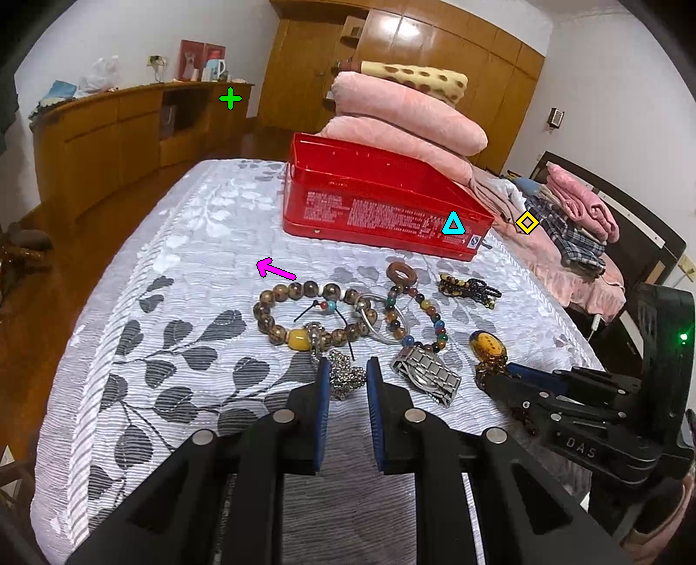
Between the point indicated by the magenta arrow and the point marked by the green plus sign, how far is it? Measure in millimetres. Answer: Just about 2537 millimetres.
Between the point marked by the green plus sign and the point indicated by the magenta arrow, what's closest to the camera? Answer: The point indicated by the magenta arrow is closest.
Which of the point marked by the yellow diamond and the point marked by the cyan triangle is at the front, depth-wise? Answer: Pretty sure it's the point marked by the cyan triangle.
